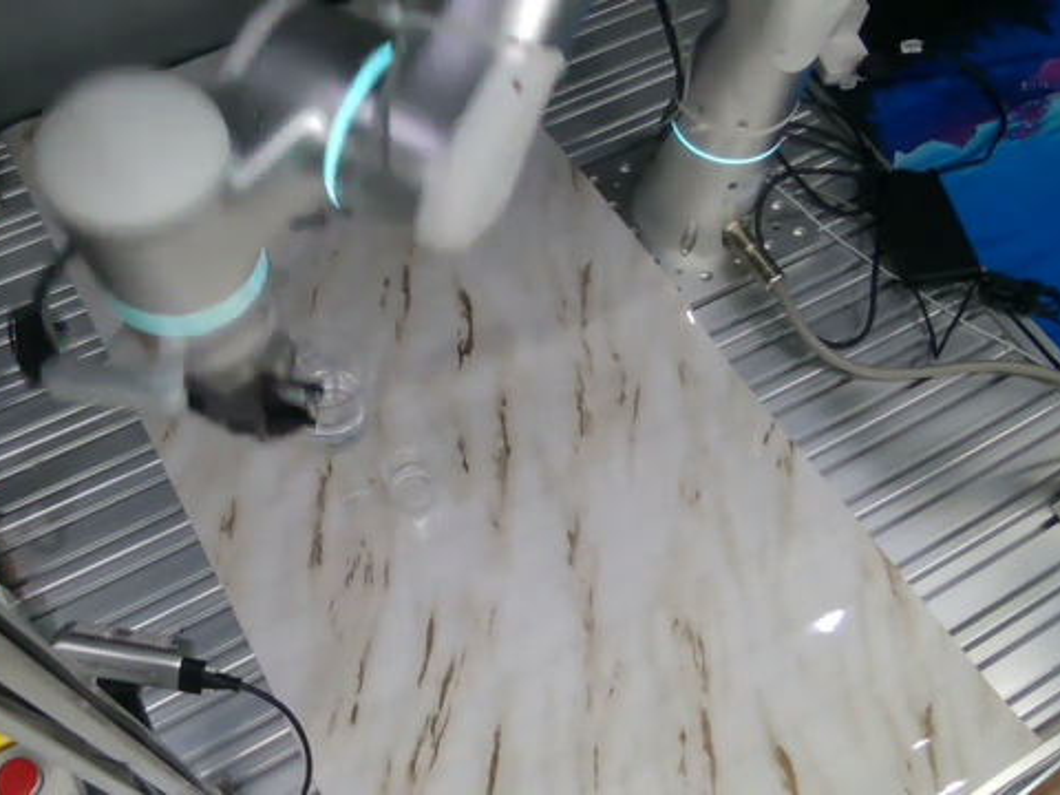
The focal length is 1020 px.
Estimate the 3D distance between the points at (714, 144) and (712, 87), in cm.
7.2
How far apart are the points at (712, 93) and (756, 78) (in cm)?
5.1
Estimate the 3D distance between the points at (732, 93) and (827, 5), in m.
0.125
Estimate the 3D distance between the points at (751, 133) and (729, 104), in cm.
4.8
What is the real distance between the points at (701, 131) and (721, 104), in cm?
4.6
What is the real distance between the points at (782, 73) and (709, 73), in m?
0.070
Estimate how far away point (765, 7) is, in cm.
89.7
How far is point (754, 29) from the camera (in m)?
0.931
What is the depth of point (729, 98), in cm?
100.7
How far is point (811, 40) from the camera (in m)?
0.944
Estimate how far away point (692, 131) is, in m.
1.070
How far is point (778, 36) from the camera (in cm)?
91.8
